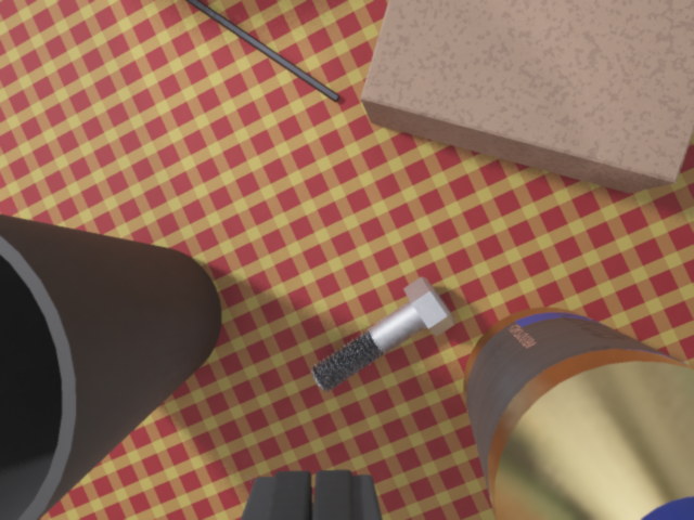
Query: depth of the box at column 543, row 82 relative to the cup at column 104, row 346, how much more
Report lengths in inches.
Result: 1.6
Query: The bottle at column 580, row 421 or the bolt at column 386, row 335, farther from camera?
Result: bolt
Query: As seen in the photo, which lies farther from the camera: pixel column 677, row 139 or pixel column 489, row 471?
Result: pixel column 677, row 139
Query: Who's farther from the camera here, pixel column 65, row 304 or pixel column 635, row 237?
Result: pixel column 635, row 237
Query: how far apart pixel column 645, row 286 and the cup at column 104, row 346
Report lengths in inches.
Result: 7.2
